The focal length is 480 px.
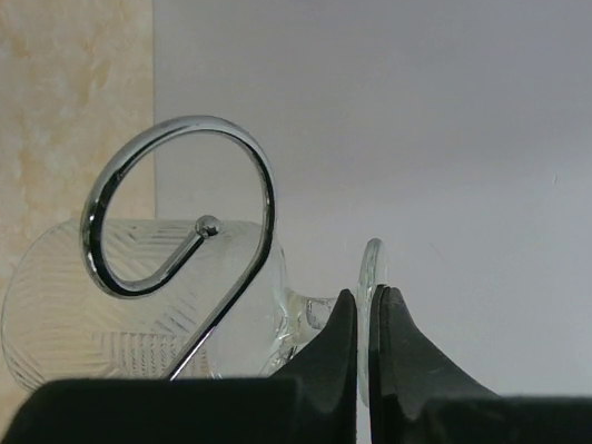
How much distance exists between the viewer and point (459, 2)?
350 millimetres

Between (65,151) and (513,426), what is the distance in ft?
1.62

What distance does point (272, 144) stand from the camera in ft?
1.55

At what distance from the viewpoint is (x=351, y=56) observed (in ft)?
1.34

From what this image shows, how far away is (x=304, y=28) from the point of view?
0.42 m

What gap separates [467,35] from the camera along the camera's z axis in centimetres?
35.2

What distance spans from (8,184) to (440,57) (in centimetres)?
36.4

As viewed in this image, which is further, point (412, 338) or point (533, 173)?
point (533, 173)

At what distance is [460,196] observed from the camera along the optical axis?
1.267 ft

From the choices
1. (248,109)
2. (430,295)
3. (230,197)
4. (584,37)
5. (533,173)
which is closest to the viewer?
(584,37)

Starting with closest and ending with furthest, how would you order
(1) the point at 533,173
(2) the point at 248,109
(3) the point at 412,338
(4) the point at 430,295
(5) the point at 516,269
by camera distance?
1. (3) the point at 412,338
2. (1) the point at 533,173
3. (5) the point at 516,269
4. (4) the point at 430,295
5. (2) the point at 248,109

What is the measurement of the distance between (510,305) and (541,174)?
0.378 ft

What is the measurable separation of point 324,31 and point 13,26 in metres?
0.24

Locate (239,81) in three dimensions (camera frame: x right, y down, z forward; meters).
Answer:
(-0.051, -0.133, 0.473)

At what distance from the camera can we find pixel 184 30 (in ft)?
1.61

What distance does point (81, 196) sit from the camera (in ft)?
1.61

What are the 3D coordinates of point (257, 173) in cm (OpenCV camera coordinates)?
(-3.5, -4.8, 48.5)

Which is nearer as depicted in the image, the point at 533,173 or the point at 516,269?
the point at 533,173

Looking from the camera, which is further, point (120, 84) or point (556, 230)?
point (120, 84)

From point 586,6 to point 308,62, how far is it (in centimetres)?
22.5

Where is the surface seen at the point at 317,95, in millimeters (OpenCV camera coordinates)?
(21, -113, 432)

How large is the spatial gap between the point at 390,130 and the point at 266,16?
15.3 centimetres

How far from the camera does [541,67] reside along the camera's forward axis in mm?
330
